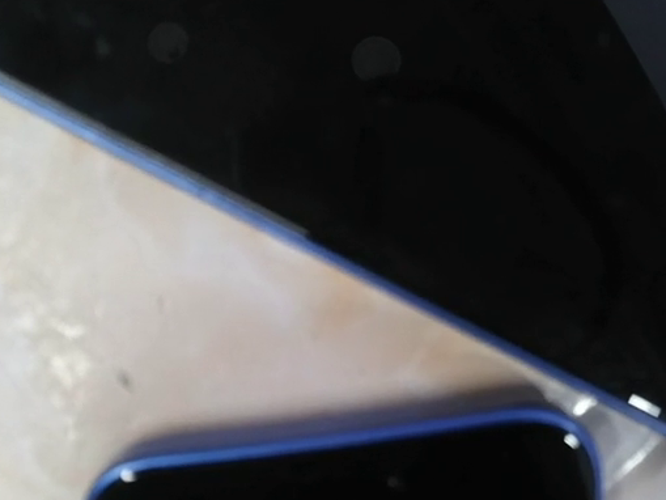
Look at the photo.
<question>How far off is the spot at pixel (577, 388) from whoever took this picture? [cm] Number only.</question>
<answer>8.5</answer>
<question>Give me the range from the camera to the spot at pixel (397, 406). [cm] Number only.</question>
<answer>9.1</answer>
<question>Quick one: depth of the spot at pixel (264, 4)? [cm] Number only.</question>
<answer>7.7</answer>
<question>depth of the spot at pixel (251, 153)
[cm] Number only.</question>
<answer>7.9</answer>
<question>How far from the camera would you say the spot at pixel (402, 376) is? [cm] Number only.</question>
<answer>9.1</answer>
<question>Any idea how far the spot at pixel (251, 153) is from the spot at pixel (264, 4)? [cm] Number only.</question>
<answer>1.8</answer>
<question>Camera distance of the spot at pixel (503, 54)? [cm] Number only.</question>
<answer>7.9</answer>
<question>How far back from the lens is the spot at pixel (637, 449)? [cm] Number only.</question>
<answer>9.4</answer>
